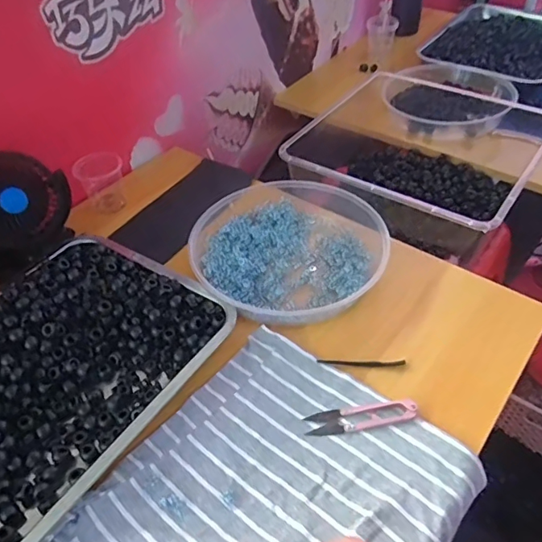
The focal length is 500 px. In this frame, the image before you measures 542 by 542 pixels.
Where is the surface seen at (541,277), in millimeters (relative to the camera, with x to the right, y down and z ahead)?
(646, 16, 1193)

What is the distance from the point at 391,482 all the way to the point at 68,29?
610mm

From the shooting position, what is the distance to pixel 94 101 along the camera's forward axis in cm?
67.3

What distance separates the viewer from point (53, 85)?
0.62 meters

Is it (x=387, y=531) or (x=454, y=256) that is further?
(x=454, y=256)

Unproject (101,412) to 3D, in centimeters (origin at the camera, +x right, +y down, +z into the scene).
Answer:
(-15.7, 13.2, 46.4)

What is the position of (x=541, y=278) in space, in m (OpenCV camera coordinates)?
(0.646, 0.018, 1.193)

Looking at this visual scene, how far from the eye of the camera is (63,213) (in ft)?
2.02

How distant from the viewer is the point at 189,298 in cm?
52.8

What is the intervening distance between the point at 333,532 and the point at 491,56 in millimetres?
951

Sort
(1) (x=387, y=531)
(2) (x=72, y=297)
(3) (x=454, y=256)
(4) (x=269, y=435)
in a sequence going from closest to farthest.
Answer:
1. (1) (x=387, y=531)
2. (4) (x=269, y=435)
3. (2) (x=72, y=297)
4. (3) (x=454, y=256)

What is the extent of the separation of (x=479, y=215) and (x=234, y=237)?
37.7 centimetres

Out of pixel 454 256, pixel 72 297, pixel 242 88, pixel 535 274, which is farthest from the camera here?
pixel 535 274

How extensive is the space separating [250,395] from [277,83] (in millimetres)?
694

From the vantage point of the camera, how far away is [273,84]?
972 mm

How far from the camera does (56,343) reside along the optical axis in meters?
0.49

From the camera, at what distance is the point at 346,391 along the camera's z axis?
47.7 cm

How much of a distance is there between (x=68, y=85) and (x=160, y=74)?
0.513 ft

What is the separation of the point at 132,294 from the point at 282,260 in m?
0.18

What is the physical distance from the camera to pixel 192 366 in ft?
1.53

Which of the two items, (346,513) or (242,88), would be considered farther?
(242,88)

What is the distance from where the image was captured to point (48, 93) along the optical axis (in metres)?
0.62

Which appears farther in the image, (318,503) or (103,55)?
(103,55)
